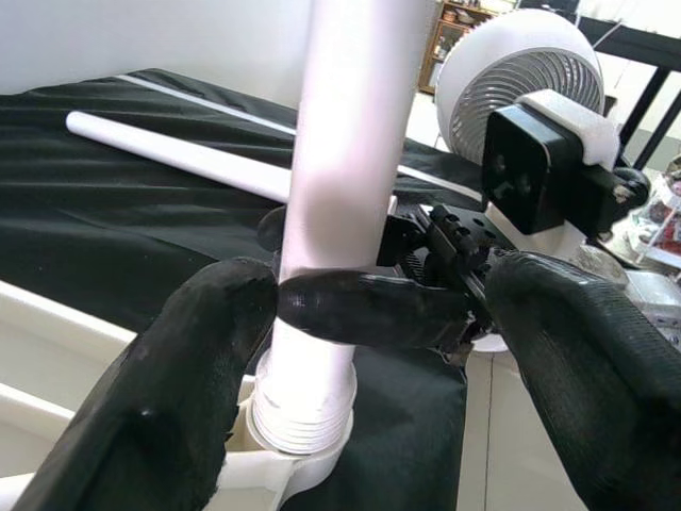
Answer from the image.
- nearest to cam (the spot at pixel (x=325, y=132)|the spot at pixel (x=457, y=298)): the spot at pixel (x=325, y=132)
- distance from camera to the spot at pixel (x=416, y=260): 20.6 cm
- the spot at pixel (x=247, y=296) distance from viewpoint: 8.4 cm
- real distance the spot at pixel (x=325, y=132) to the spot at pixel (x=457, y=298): 7.9 cm
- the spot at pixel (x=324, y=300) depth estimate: 13.9 cm
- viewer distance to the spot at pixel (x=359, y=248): 15.1 cm
